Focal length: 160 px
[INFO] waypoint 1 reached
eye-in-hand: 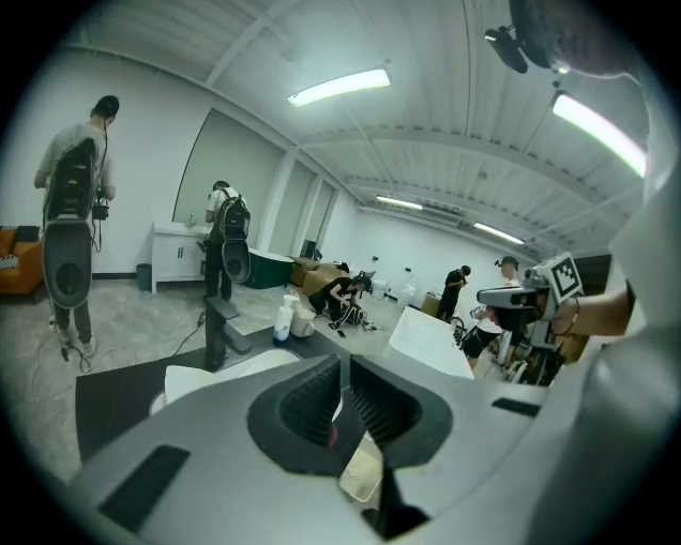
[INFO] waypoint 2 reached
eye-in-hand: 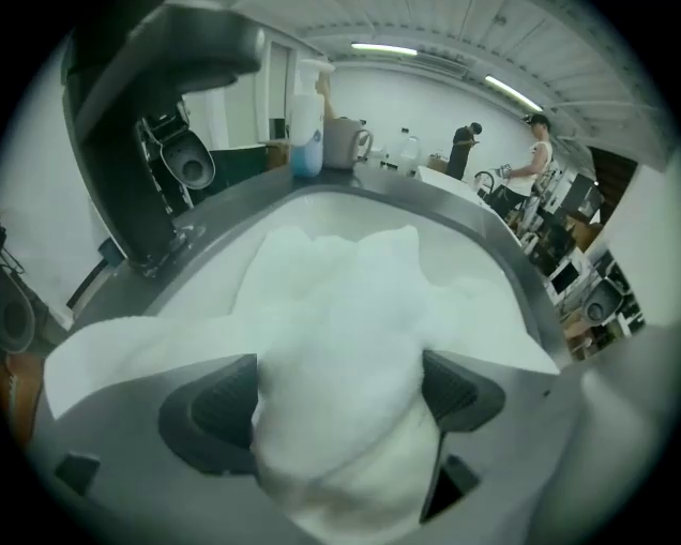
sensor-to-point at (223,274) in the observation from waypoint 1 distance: 1.8 m.
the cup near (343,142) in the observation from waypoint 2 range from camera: 0.2 m.
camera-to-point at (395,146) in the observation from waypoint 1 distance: 2.1 m.
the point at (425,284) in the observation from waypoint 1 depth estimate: 4.4 m.
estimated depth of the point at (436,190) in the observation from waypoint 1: 2.9 m.
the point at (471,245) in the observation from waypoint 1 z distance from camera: 3.7 m.
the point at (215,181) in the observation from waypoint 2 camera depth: 1.7 m.
